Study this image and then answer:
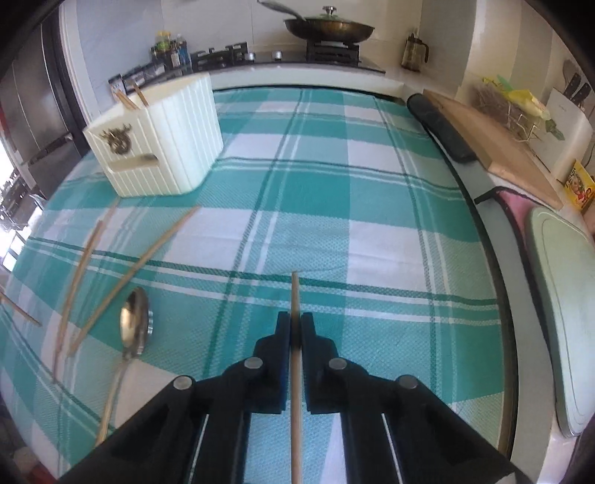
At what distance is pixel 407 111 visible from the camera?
42.0cm

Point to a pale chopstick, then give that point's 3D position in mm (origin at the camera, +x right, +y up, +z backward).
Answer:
[296,298], at (2, -27, -148)

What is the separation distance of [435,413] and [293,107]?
0.51 metres

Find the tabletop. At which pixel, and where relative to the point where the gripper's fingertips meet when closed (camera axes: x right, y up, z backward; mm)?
(372, 238), offset (76, 55, -86)

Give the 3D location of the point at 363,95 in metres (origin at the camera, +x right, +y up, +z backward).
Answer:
(0.178, 0.411, -0.454)

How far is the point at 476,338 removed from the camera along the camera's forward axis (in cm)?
15.3

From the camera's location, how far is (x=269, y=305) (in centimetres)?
18.1

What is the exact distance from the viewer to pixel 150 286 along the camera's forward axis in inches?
7.47

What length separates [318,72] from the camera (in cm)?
44.4

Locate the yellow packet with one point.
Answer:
(579, 185)

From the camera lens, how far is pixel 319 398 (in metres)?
0.06

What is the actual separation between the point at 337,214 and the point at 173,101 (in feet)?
0.69

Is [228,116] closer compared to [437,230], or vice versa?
[437,230]

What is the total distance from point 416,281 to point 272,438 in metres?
0.18

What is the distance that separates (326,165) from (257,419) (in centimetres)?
28.8

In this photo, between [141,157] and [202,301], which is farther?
[141,157]

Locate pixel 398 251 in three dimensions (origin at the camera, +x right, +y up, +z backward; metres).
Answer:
(0.102, 0.006, -0.207)

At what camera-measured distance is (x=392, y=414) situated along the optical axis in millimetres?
56

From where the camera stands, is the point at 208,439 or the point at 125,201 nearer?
the point at 208,439

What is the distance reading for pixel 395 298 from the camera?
0.18 meters
